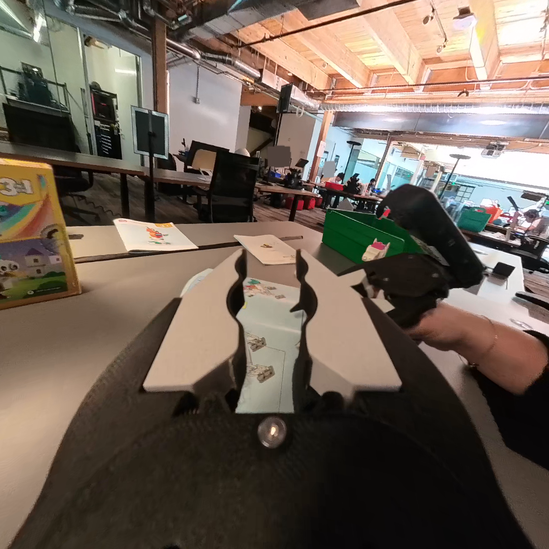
larger camera distance the green plastic bin seen at <350, 234> or the yellow set box seen at <32, 234>: green plastic bin
range to the surface at <175, 416> (m): 0.056
the surface at <493, 217> depth (from camera) (m): 4.100
dist the green plastic bin seen at <350, 234> to the surface at <528, 42> (m): 5.991
